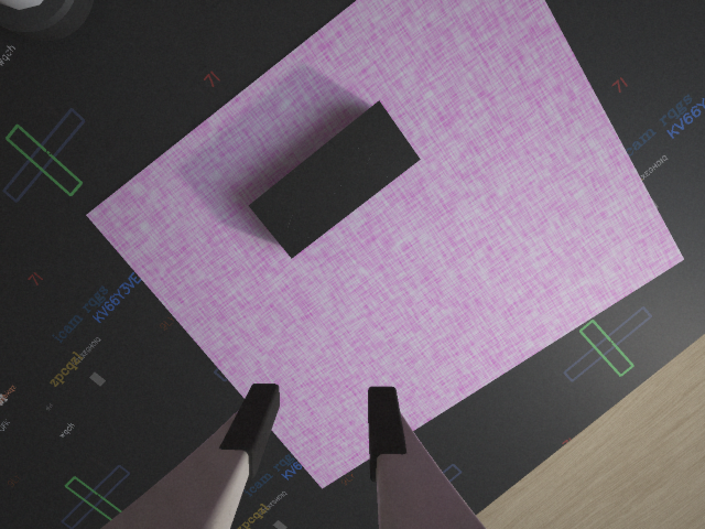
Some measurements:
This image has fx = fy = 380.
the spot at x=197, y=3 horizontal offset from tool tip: 0.117 m to the left
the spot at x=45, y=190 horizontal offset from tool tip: 0.259 m to the left
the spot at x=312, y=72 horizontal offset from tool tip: 0.028 m to the left
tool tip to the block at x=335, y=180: 0.207 m
